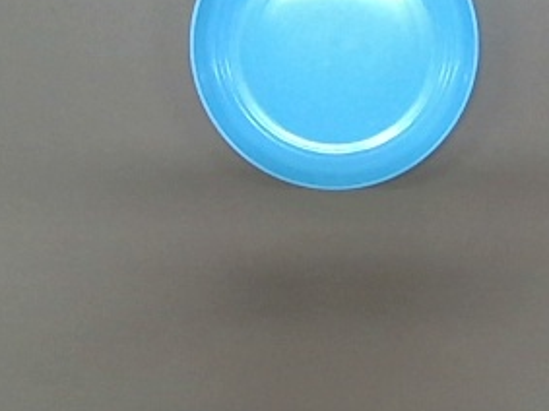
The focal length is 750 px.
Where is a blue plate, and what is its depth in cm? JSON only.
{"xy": [336, 47], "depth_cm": 53.1}
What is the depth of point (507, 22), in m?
0.531
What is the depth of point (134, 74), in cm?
54.5
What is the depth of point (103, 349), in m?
0.587
